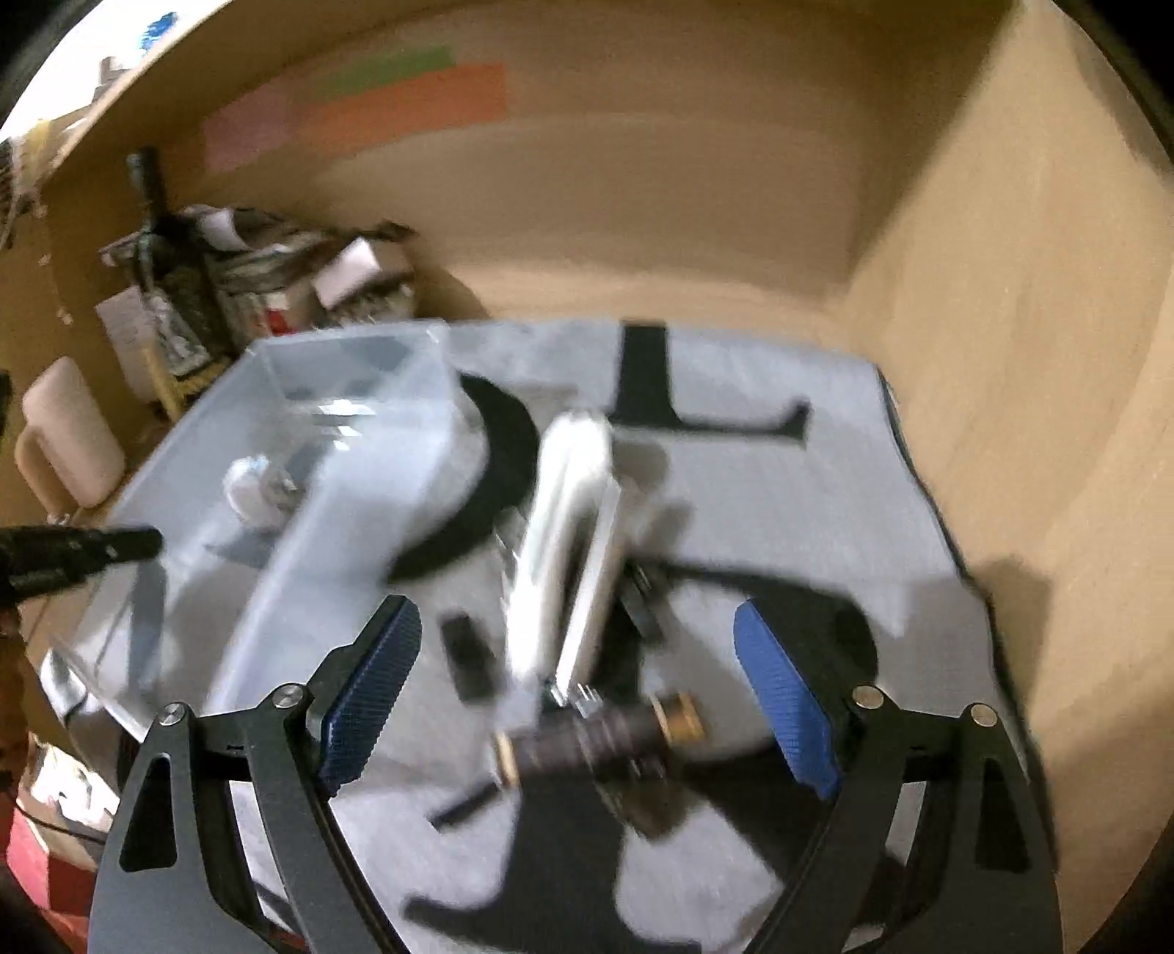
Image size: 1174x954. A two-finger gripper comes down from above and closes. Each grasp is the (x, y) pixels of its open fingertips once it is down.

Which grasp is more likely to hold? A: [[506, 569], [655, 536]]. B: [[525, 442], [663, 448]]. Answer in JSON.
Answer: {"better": "A", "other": "off_balance"}

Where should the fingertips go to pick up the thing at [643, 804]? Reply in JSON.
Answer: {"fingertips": [[505, 581], [658, 567]]}

